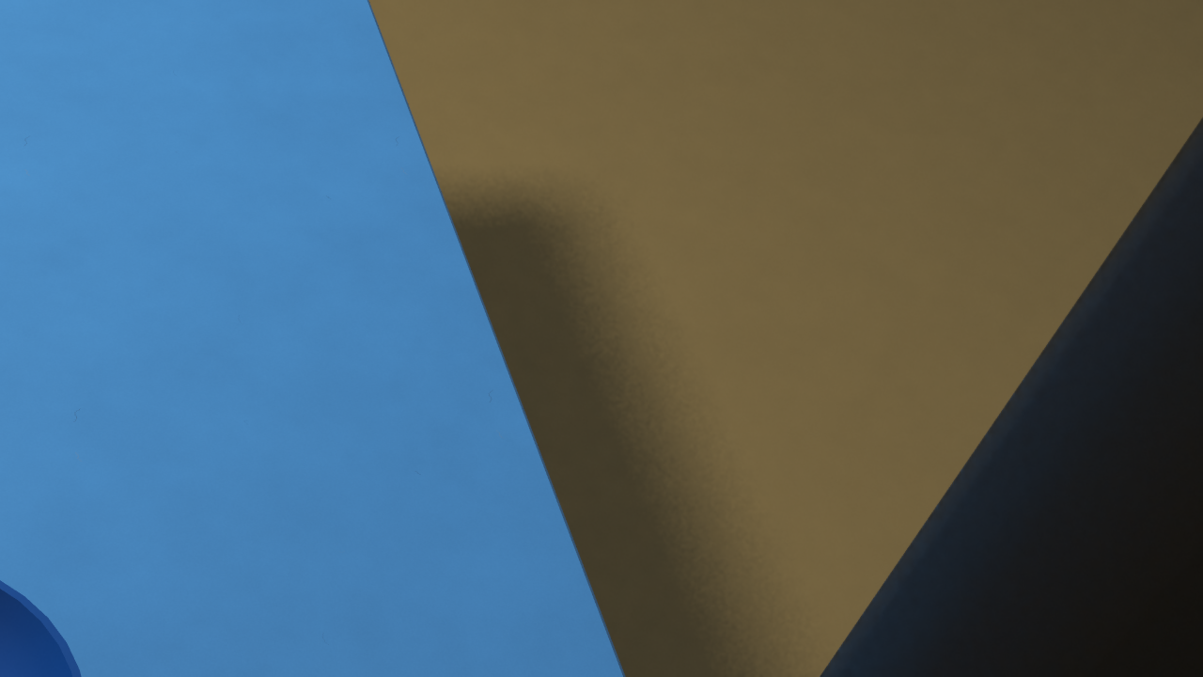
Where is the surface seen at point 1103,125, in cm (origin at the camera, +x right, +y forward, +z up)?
(59.1, 249.1, 25.0)

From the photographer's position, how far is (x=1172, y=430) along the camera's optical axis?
192mm

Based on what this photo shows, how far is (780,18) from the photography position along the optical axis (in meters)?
2.494

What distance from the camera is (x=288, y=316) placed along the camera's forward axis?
96.4 cm

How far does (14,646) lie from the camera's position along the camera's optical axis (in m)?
0.768

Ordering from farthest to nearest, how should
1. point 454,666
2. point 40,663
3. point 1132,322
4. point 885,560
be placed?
1. point 885,560
2. point 454,666
3. point 40,663
4. point 1132,322

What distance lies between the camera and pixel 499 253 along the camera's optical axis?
2.052m

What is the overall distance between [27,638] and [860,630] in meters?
0.560

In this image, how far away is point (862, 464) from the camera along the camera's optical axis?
1.954m

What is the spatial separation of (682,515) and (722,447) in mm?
103

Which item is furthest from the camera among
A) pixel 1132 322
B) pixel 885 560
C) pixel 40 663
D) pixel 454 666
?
pixel 885 560

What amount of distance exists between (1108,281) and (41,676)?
0.619m

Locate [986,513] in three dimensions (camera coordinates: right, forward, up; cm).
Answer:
(4.1, 22.5, -1.9)

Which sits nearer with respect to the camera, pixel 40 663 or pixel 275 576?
pixel 40 663

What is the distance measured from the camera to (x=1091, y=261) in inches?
89.79

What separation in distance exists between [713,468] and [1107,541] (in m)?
1.703

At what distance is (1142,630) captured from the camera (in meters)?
0.202

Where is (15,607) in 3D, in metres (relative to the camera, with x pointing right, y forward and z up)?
(-0.213, 0.769, -0.098)

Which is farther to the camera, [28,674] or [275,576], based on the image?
[275,576]

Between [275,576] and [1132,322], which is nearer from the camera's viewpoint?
[1132,322]

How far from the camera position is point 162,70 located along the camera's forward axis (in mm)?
1075

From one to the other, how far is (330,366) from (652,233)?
1.204m
